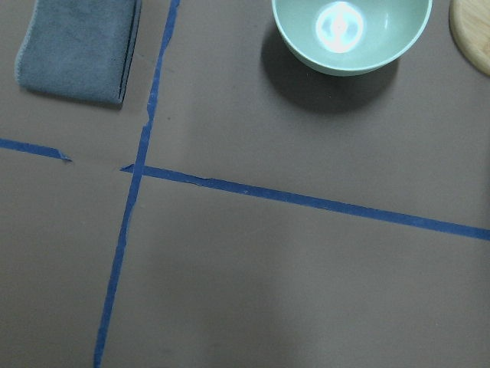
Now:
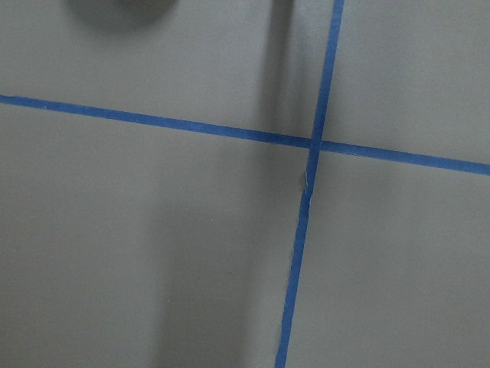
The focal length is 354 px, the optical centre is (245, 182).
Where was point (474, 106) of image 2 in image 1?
out of view
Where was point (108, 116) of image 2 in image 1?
[317, 206]
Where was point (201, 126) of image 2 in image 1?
[423, 222]
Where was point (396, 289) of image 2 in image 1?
out of view
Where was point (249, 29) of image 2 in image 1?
[474, 119]
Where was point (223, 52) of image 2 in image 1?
[446, 143]
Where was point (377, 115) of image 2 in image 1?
out of view
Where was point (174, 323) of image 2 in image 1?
out of view
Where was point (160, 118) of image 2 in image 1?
[376, 210]
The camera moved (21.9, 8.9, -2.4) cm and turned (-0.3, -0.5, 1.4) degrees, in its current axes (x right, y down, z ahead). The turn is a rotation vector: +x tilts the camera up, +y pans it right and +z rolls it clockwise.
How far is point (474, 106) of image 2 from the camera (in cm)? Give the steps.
In image 1: out of view, so can't triangulate
Depth by eye ≈ 33.7 cm
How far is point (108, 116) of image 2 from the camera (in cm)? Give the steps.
In image 1: (317, 206)
Lens distortion: small
With the camera's turn undone = (317, 206) rotated by (0.3, 0.5, -1.4) degrees = (321, 202)
Shift in x = 321 - 108 = 213 px
Pixels from centre = 321 - 245 = 76 px
Depth = (focal length × move right - pixels from centre × move ahead) / shift = (354 × 21.9 - 76 × (-2.4)) / 213 = (7752.6 - (-182.4)) / 213 = 7935 / 213 = 37.3 cm
